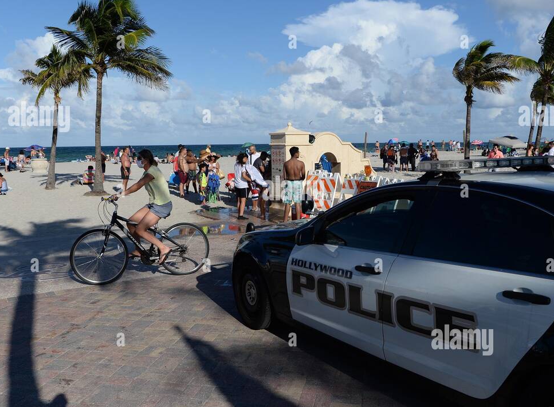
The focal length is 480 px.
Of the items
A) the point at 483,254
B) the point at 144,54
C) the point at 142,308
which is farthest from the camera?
the point at 144,54

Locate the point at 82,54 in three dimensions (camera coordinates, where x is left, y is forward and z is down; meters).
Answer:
(7.23, 18.14, -5.54)

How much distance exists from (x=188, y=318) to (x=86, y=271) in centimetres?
232

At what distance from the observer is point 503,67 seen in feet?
84.3

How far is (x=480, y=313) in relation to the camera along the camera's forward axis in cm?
257

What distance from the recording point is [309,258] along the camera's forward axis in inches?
155

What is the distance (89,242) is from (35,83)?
18821mm

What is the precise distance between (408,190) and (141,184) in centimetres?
425

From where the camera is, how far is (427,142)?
2588 inches

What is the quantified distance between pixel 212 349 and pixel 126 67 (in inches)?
662

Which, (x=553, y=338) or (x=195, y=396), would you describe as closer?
(x=553, y=338)

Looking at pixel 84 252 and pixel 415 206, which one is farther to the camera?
pixel 84 252

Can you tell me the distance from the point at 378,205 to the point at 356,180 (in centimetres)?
871

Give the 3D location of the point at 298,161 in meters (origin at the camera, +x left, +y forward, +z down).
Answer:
(-0.50, 11.12, -0.98)

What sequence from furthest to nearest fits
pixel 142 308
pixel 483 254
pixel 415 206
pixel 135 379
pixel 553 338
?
pixel 142 308 > pixel 135 379 > pixel 415 206 > pixel 483 254 > pixel 553 338

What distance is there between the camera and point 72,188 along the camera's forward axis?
70.3ft

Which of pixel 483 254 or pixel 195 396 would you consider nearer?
pixel 483 254

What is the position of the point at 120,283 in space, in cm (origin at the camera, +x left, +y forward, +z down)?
(226, 694, 115)

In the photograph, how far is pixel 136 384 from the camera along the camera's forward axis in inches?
150

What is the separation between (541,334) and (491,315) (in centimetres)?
27

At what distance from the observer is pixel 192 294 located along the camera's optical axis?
20.6 ft

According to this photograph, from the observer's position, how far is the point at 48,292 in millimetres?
6498

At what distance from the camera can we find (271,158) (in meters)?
13.9
